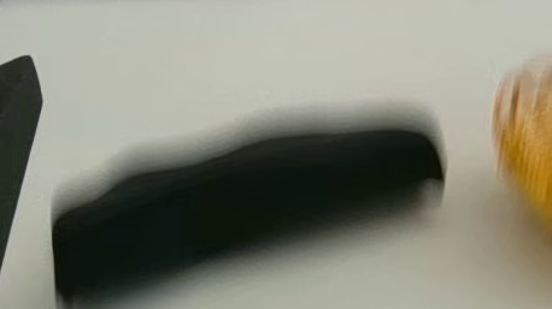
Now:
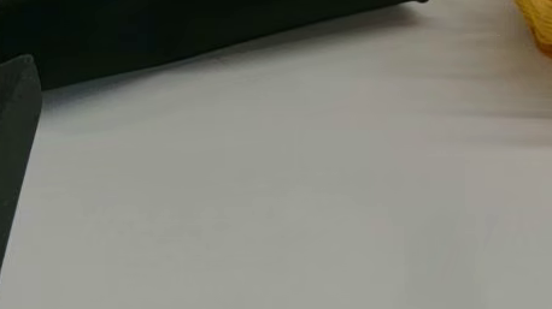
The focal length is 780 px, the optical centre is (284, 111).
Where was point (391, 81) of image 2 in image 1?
[414, 271]
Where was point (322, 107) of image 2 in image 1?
[351, 302]
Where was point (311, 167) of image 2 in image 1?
out of view
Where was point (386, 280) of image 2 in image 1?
out of view
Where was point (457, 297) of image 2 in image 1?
out of view
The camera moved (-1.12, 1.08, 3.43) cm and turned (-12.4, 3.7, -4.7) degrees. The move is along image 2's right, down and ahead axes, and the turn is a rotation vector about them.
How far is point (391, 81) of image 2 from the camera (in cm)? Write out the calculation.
Match in image 1: (414, 271)
Lens distortion: small
With the camera's turn undone = (414, 271) rotated by (12.4, -3.7, 4.7) degrees = (354, 107)
Disparity in x = 354 - 391 = -37 px
Pixels from centre = 354 - 284 = 70 px
Depth = (focal length * move right - pixels from centre * move ahead) / disparity = (780 * (-1.12) - 70 * 3.43) / (-37) = (-873.6 - 240.1) / (-37) = -1113.7 / (-37) = 30.1 cm
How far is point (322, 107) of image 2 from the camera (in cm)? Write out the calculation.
Match in image 1: (351, 302)
Lens distortion: small
With the camera's turn undone = (351, 302) rotated by (12.4, -3.7, 4.7) degrees = (291, 132)
Disparity in x = 291 - 322 = -31 px
Pixels from centre = 291 - 284 = 7 px
Depth = (focal length * move right - pixels from centre * move ahead) / disparity = (780 * (-1.12) - 7 * 3.43) / (-31) = (-873.6 - 24.01) / (-31) = -897.61 / (-31) = 29.0 cm
